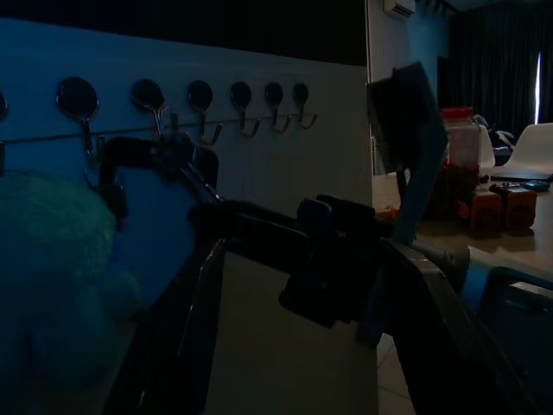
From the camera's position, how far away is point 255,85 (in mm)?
269

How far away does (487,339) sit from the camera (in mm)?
68

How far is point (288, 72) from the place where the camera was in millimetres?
295

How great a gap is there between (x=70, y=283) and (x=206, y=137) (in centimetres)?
13.6

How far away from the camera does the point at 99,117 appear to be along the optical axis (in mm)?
177

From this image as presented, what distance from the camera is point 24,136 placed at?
15.2 centimetres

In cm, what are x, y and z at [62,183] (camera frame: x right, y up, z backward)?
(-8.5, 1.1, -13.7)

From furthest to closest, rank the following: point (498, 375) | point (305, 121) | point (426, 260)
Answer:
point (305, 121), point (426, 260), point (498, 375)

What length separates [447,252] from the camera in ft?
0.509

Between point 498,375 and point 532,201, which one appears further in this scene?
point 532,201

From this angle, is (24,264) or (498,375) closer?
(498,375)

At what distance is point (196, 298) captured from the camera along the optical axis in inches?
3.04

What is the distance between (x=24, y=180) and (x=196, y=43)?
140mm

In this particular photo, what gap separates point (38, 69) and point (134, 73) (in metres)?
0.048

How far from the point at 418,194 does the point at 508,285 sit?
0.053 m

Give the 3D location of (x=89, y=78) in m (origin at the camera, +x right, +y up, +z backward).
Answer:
(-0.093, 0.066, -0.171)

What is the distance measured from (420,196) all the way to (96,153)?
0.157 m

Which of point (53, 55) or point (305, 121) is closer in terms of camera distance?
point (53, 55)

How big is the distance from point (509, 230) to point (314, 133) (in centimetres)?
69.6

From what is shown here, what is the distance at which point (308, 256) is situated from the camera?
0.174m

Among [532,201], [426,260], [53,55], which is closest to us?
[426,260]

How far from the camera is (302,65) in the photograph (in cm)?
30.9

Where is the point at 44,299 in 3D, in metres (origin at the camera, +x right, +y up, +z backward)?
(-0.082, -0.032, -0.121)
